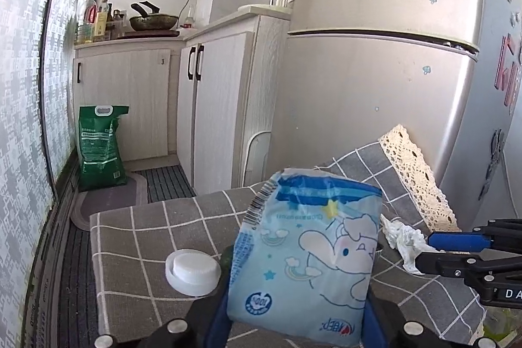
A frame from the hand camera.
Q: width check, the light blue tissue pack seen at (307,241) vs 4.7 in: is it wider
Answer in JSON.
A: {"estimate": false}
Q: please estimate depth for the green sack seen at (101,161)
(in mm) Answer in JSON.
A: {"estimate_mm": 1016}
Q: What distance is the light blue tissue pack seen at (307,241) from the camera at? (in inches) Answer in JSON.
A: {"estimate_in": 4}
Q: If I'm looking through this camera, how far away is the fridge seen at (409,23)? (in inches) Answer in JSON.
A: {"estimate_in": 10}
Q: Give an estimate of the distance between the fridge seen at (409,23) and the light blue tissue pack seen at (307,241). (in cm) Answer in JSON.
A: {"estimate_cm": 33}
